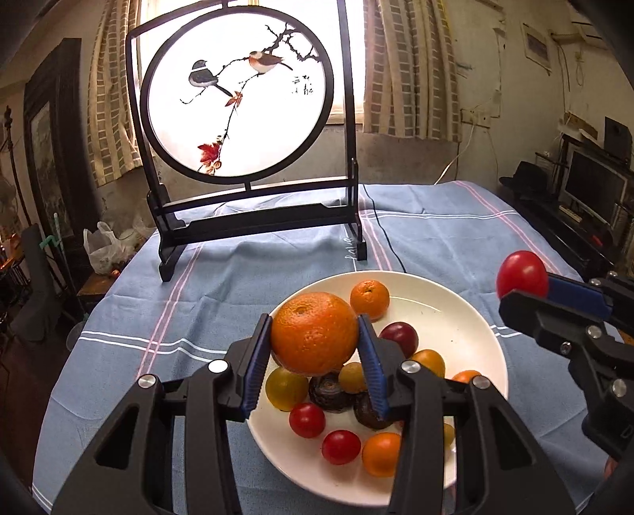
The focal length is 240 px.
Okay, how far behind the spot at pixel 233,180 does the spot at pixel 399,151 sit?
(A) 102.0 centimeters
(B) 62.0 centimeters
(B) 62.0 centimeters
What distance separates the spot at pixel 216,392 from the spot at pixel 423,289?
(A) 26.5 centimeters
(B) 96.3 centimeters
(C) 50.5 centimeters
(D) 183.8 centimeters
(A) 26.5 centimeters
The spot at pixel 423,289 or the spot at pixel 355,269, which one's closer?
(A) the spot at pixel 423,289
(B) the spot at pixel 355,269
(A) the spot at pixel 423,289
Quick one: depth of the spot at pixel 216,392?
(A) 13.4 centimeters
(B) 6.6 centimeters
(B) 6.6 centimeters
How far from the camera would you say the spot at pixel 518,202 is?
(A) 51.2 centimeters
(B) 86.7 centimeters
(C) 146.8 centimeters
(B) 86.7 centimeters
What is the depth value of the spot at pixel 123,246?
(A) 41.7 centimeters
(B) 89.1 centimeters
(B) 89.1 centimeters
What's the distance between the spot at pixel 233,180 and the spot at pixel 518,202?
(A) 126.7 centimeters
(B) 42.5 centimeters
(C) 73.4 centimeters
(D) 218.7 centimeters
(A) 126.7 centimeters
